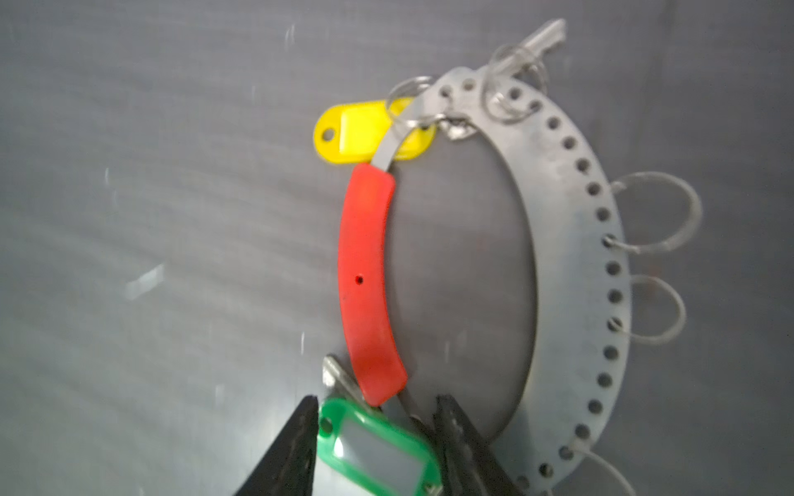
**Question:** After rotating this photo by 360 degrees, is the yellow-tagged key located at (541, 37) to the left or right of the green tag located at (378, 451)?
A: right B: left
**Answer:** A

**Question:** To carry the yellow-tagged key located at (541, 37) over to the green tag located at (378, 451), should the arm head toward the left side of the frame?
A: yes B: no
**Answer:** A

